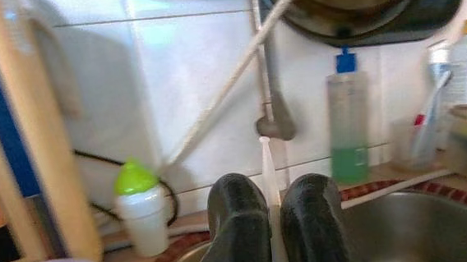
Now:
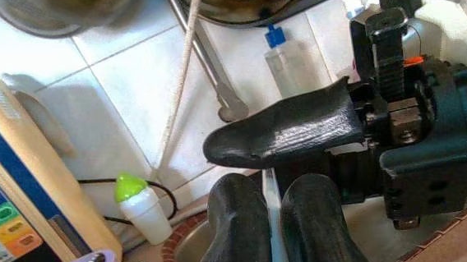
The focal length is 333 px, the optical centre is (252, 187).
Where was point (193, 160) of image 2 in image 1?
[211, 166]
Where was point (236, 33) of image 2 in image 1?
[305, 43]
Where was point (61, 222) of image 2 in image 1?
[40, 206]
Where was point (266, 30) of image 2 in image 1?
[338, 52]
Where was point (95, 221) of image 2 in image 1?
[82, 212]
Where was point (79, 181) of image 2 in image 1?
[75, 152]
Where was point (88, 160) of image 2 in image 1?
[91, 129]
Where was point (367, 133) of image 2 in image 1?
moved
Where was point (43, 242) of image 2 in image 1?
[6, 225]
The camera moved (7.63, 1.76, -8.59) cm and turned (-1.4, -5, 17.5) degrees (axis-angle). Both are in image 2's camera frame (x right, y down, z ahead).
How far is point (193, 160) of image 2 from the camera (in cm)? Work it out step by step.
Same point in image 1: (211, 166)
Lens distortion: small
Corrected for the turn = (211, 166) rotated by (1.4, 5, -17.5) degrees = (234, 167)
Parallax in x = 234 - 193 = 41 px
Pixels from centre = 234 - 252 = -18 px
Depth = (focal length · move right - pixels from centre · move ahead) / parallax = (333 · 7.63 - (-18) · (-8.59)) / 41 = (2540.79 - 154.62) / 41 = 2386.17 / 41 = 58.2 cm
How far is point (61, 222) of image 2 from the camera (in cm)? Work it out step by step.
Same point in image 1: (40, 206)
Lens distortion: small
Corrected for the turn = (40, 206) rotated by (1.4, 5, -17.5) degrees = (92, 253)
Parallax in x = 92 - 61 = 31 px
Pixels from centre = 92 - 252 = -160 px
Depth = (focal length · move right - pixels from centre · move ahead) / parallax = (333 · 7.63 - (-160) · (-8.59)) / 31 = (2540.79 - 1374.4) / 31 = 1166.39 / 31 = 37.6 cm
